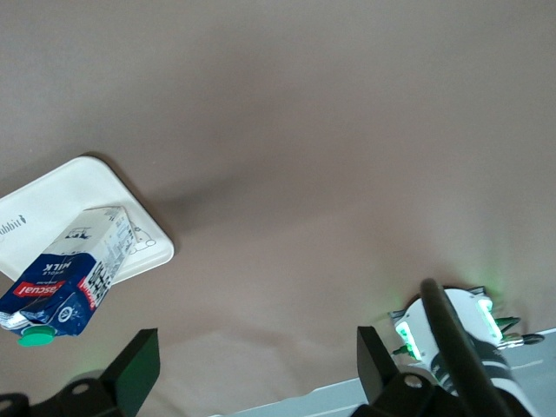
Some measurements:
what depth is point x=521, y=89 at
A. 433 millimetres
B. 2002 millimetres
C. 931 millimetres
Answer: A
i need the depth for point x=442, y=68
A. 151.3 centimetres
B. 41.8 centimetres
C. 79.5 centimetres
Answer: B
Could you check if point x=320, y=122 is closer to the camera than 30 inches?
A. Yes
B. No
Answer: A
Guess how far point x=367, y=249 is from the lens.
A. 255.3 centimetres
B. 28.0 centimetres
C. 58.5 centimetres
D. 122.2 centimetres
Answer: C
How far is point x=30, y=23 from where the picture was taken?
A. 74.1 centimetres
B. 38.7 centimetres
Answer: B
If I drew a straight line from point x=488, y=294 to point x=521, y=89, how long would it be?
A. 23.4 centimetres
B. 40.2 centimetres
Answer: B
